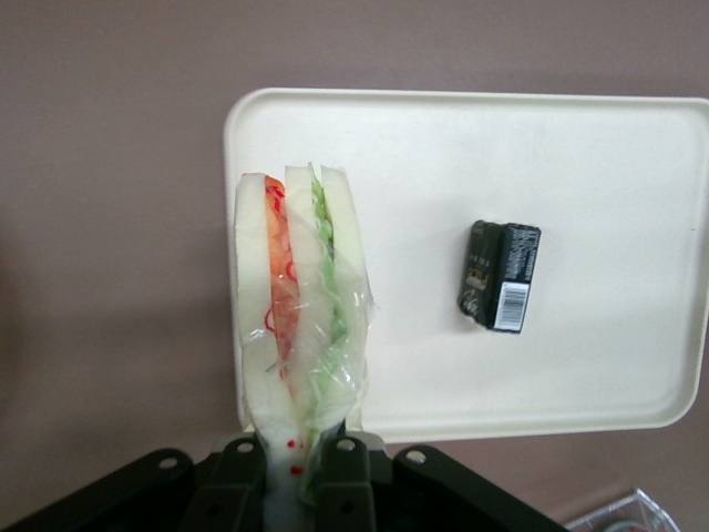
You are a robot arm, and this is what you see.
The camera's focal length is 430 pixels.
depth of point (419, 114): 12.3 inches
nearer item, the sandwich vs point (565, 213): the sandwich
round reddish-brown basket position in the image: not visible
